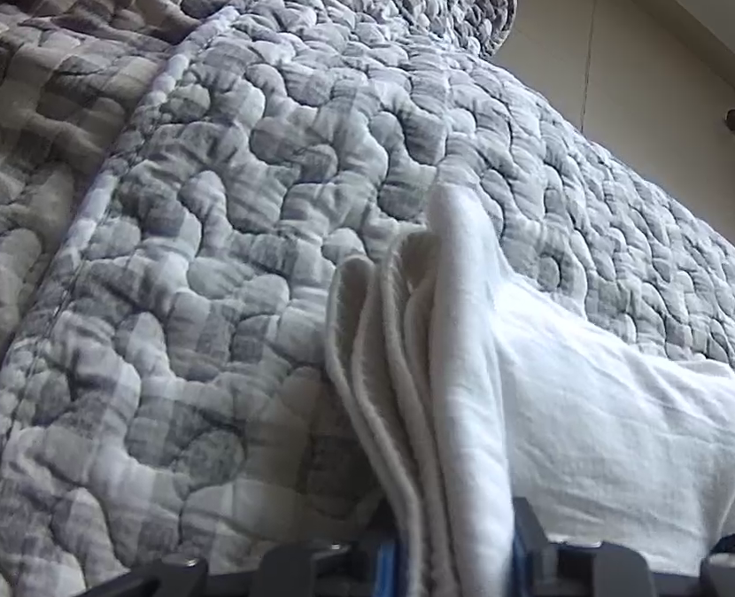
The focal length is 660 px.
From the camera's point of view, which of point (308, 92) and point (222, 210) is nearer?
point (222, 210)

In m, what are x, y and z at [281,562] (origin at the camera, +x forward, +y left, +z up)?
(0.094, 0.014, -0.040)

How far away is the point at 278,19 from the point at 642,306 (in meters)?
0.196

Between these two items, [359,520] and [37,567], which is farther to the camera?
[359,520]

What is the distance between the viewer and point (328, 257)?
0.202m

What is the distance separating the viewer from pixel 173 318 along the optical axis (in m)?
0.172

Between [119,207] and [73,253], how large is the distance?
0.020 metres

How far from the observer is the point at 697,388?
0.202 metres

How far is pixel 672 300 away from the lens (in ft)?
0.922

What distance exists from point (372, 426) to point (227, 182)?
0.096m

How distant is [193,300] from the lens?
0.576 feet

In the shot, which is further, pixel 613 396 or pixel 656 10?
pixel 656 10

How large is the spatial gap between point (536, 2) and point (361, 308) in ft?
4.965

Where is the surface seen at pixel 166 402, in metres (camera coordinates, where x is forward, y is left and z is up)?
(0.159, 0.051, -0.025)

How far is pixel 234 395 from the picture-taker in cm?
16.7

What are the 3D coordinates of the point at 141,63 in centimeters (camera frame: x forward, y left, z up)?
(20.7, 7.8, 8.0)

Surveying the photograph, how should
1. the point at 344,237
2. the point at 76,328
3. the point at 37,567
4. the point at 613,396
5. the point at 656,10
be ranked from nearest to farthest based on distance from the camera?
the point at 37,567, the point at 76,328, the point at 613,396, the point at 344,237, the point at 656,10

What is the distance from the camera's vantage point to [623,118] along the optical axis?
1311 mm

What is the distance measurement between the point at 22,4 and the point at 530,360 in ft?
0.783

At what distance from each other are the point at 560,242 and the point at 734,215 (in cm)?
133.8

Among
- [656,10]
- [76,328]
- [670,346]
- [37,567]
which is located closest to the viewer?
[37,567]

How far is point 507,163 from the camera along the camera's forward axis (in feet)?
0.825

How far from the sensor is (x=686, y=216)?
1.126ft
